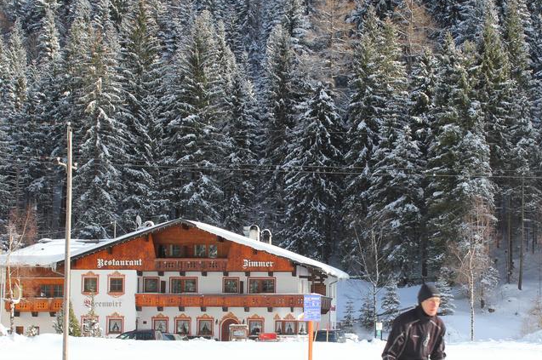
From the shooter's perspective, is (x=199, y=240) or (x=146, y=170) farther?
(x=146, y=170)

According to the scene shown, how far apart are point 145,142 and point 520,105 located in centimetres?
2970

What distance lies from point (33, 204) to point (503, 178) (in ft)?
130

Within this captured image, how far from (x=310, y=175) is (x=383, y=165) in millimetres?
5418

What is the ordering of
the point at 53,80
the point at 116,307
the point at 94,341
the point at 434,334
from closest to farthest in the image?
the point at 434,334 → the point at 94,341 → the point at 116,307 → the point at 53,80

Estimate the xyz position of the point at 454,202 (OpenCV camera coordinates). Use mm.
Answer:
(11824, 1417, 51096)

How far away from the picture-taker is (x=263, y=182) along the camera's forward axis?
64.3 metres

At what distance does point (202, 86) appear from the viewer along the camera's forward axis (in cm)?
6474

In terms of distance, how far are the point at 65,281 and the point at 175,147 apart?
36.5 metres

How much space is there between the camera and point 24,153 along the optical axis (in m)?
70.7

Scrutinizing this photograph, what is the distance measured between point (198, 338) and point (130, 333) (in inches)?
230

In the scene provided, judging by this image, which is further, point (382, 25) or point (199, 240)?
point (382, 25)

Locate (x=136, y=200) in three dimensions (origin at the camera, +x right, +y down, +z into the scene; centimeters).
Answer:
(-1013, 155, 6115)

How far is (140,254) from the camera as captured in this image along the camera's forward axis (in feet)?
160

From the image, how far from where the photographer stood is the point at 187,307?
48459mm

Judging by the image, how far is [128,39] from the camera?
73.7m

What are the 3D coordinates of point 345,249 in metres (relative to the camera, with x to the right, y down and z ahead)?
(5.45, 5.08, 58.11)

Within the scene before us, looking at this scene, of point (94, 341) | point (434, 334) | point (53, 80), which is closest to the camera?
point (434, 334)

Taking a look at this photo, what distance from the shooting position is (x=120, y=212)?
206 ft

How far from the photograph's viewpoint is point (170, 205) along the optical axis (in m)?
61.2

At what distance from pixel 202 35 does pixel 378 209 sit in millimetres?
22841

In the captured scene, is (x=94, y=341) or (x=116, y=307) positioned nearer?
(x=94, y=341)

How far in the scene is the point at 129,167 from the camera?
2446 inches
